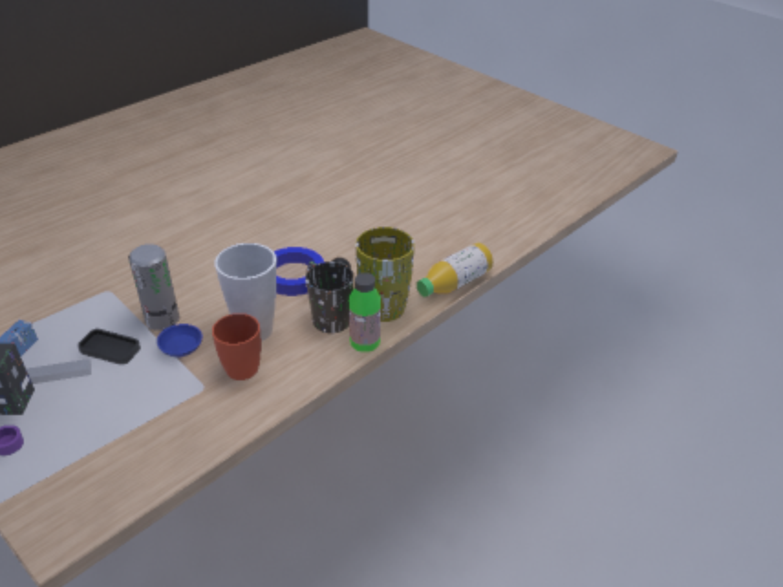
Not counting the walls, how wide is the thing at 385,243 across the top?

8.5 cm

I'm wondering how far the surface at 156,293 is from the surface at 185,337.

8.4 cm

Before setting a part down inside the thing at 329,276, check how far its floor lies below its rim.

8.6 cm

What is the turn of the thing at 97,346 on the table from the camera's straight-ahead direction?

72 degrees

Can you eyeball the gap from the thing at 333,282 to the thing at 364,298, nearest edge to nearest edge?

1.3 cm

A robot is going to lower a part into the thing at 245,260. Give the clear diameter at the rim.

8.1 cm

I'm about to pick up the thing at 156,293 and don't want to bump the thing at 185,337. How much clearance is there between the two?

1.0 cm

